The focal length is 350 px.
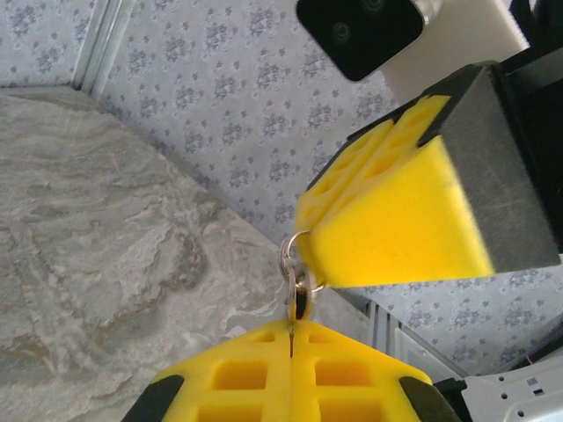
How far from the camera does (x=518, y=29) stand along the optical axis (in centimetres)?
9.2

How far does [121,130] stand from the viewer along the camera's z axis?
2.066ft

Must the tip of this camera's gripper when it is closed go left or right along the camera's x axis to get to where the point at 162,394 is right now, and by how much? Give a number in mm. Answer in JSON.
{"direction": "left", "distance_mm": 22}

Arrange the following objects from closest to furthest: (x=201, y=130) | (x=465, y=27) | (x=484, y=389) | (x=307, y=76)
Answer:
1. (x=465, y=27)
2. (x=484, y=389)
3. (x=307, y=76)
4. (x=201, y=130)

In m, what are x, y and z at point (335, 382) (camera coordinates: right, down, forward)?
(0.012, 0.036, 0.072)

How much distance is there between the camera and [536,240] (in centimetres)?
8.4

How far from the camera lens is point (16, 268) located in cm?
34.7

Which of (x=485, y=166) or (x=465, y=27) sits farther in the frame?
(x=465, y=27)

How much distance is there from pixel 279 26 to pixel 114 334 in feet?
1.682

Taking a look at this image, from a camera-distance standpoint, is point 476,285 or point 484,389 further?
point 476,285

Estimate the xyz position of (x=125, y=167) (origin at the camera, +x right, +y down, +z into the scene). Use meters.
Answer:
(-0.251, -0.071, 0.558)

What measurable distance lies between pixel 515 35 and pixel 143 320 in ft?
1.326

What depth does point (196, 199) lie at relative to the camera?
2.017 feet

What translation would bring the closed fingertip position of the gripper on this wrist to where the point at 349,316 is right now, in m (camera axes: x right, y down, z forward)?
(0.127, 0.159, 0.541)

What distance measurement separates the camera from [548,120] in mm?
82

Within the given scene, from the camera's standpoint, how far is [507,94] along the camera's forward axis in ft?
0.273

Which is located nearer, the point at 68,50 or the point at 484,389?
the point at 484,389

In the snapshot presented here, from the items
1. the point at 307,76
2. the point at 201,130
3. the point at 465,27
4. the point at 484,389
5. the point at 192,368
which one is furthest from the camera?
the point at 201,130

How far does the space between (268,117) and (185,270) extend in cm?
31.2

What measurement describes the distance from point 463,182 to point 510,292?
0.686m

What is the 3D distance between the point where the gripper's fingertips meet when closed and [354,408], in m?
0.037

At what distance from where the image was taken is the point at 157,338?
38.2 centimetres

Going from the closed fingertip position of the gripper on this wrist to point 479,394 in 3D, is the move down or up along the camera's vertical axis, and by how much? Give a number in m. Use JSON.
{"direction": "down", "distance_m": 0.143}

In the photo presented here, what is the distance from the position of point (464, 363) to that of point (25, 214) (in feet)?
2.602

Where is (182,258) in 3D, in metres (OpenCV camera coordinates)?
(-0.138, 0.068, 0.491)

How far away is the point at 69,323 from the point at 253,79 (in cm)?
46.8

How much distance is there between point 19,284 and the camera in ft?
1.109
